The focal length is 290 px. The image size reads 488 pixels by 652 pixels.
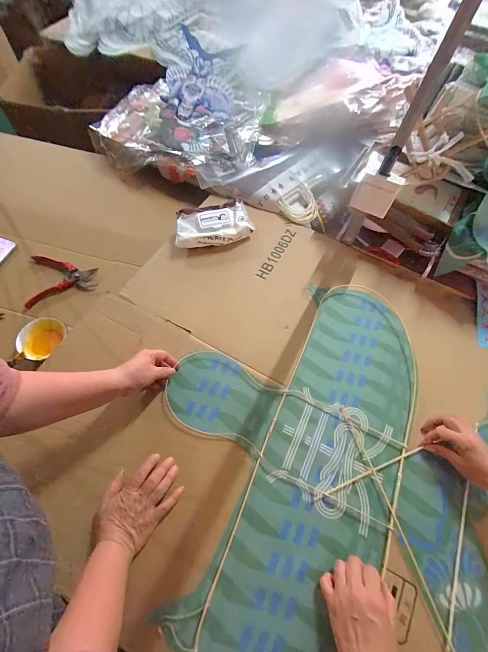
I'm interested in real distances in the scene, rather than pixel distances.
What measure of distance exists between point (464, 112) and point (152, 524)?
3.416 ft

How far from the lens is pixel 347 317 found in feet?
2.241

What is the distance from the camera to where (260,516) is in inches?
19.36

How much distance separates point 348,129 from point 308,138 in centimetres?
12.0

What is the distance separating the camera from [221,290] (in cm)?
72.4

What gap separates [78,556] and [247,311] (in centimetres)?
54.9

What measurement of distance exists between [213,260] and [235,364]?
1.050ft

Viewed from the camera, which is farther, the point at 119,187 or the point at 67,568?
the point at 119,187

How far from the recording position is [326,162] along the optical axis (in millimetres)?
842

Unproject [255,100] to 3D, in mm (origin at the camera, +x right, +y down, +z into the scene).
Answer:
(42, -808, 1028)

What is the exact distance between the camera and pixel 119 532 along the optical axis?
1.482ft

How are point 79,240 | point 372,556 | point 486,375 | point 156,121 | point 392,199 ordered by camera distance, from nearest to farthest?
point 372,556 < point 392,199 < point 486,375 < point 79,240 < point 156,121

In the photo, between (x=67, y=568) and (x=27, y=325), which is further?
(x=27, y=325)

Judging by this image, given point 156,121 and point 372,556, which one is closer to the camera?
point 372,556

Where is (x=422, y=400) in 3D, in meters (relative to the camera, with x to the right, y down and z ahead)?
(0.503, 0.209, 0.805)

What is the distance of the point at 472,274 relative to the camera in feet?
2.319

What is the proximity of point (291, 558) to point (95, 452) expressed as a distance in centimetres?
39.0

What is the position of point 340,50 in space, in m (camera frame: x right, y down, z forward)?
(0.506, -1.439, 1.496)

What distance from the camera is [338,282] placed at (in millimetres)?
719

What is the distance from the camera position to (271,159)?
927 millimetres

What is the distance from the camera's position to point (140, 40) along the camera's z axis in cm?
143.9

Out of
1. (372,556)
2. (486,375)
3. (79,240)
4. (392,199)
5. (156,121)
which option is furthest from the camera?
(156,121)

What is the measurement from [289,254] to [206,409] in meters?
0.462
